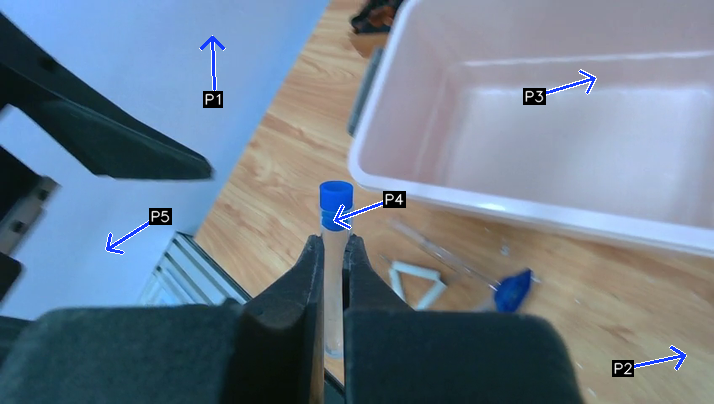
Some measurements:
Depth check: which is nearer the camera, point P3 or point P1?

The nearer to the camera, of point P3 and point P1, is point P3.

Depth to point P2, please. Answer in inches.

Measured from the camera, point P2 is 11.2 in away.

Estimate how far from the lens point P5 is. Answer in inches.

The range from the camera to point P5 is 23.9 in.

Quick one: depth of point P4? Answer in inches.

Measured from the camera, point P4 is 5.4 in away.

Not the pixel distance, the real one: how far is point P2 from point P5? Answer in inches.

Point P2 and point P5 sit about 29.6 in from each other.

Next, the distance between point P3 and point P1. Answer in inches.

The distance separating point P3 and point P1 is roughly 21.8 in.

